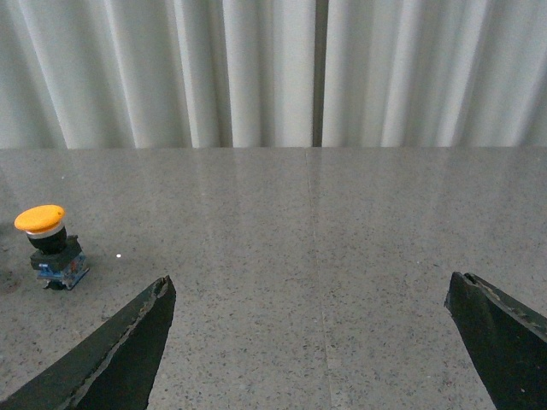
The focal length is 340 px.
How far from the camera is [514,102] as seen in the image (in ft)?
2.086

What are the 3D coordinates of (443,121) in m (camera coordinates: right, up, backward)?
(0.333, 0.172, -0.664)

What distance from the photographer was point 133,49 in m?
0.603

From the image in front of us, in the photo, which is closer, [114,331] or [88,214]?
[114,331]

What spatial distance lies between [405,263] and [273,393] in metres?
0.197

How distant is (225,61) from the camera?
627 millimetres

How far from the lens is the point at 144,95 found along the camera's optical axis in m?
0.649

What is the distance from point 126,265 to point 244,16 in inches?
18.03

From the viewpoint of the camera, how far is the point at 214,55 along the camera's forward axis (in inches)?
24.82

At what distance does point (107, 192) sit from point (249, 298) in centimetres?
31.6

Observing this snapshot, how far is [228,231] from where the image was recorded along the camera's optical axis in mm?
413

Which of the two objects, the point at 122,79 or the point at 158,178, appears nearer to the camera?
the point at 158,178

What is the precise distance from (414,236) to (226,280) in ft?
0.742

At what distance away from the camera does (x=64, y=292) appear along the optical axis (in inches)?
12.86

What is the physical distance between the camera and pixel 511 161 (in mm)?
592

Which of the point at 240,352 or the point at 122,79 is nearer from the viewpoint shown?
the point at 240,352

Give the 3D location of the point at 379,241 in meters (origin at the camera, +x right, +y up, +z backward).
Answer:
(0.122, -0.037, -0.394)

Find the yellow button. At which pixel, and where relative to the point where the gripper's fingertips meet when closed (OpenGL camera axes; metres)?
(48, 248), offset (-0.213, -0.013, -0.206)
